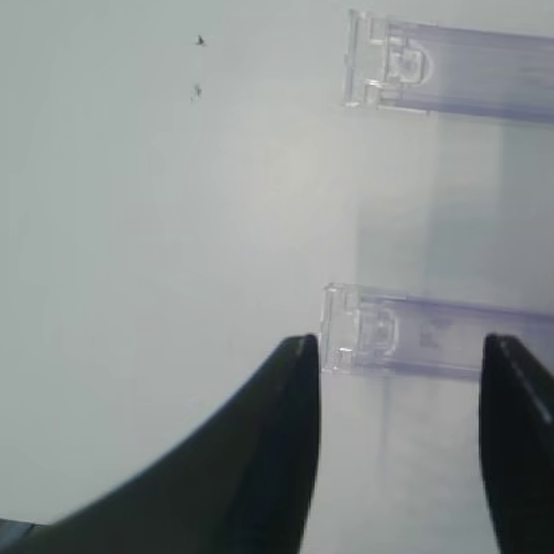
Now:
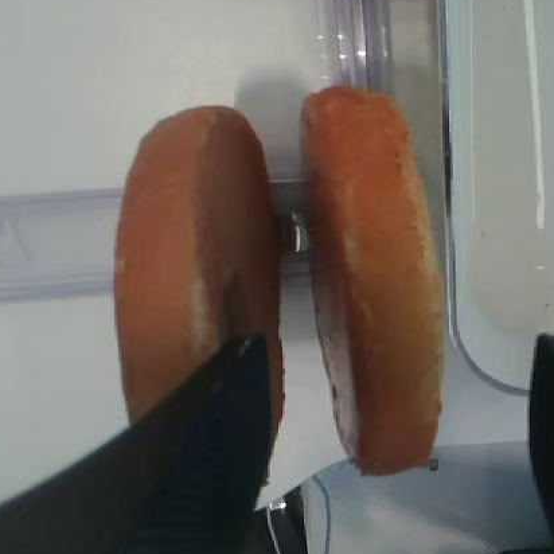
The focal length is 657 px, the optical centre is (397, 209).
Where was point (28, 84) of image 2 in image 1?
[501, 227]
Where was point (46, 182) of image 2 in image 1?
[491, 296]
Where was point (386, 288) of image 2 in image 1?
out of view
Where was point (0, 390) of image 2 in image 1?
[405, 444]
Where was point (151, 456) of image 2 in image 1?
on the gripper
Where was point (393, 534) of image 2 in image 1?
out of view
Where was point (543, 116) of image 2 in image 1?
out of view
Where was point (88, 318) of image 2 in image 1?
hidden
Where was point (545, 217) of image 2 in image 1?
out of view
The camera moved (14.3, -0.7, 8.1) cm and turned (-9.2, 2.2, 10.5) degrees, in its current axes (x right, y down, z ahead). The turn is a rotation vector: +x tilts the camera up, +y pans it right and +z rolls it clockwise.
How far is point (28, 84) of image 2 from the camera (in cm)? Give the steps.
Same point in image 1: (501, 227)
Lens distortion: small
Corrected for the turn = (501, 227) rotated by (9.2, -2.2, -10.5) degrees = (468, 105)
Parallax in x = 468 − 28 = 440 px
Pixels from centre = 468 − 397 = 71 px
Depth = (focal length × move right − pixels from centre × move ahead) ÷ parallax = (657 × 14.3 − 71 × 8.1) ÷ 440 = (9395.1 − 575.1) ÷ 440 = 8820 ÷ 440 = 20.0 cm
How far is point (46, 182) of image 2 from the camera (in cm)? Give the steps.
Same point in image 1: (491, 296)
Lens distortion: small
Corrected for the turn = (491, 296) rotated by (9.2, -2.2, -10.5) degrees = (469, 174)
Parallax in x = 469 − 46 = 423 px
Pixels from centre = 469 − 397 = 72 px
Depth = (focal length × move right − pixels from centre × move ahead) ÷ parallax = (657 × 14.3 − 72 × 8.1) ÷ 423 = (9395.1 − 583.2) ÷ 423 = 8811.9 ÷ 423 = 20.8 cm
